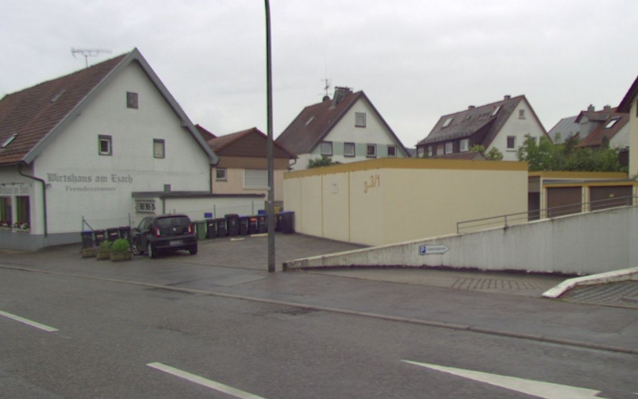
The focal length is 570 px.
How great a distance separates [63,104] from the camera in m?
32.8

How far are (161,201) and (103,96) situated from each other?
646 cm

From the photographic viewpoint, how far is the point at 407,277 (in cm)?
1236

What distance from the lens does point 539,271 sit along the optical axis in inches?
643

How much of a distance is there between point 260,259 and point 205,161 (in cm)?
1903

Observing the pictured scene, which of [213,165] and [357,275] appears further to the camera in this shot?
[213,165]

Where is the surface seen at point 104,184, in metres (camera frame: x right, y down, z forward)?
(-11.37, -0.76, 31.63)

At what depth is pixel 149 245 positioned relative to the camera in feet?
65.6

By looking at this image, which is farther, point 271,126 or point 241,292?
point 271,126

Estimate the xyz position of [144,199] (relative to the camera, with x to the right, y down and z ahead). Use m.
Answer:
(-9.35, 0.02, 31.65)

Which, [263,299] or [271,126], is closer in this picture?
[263,299]

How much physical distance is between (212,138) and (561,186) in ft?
84.5

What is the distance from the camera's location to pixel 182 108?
33949mm

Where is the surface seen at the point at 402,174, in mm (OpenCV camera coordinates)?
(2818, -825, 18738)

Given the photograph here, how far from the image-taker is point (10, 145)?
33.2 m

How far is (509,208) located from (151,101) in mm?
21971

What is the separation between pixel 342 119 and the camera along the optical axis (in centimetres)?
4556

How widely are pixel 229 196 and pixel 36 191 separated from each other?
31.4 feet

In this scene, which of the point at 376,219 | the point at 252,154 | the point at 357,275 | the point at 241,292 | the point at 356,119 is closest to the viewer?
the point at 241,292

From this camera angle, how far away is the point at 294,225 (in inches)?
1105

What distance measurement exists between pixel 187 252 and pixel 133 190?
13337 millimetres

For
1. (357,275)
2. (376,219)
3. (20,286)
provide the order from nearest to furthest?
(357,275)
(20,286)
(376,219)

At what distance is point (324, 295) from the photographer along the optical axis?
1047cm
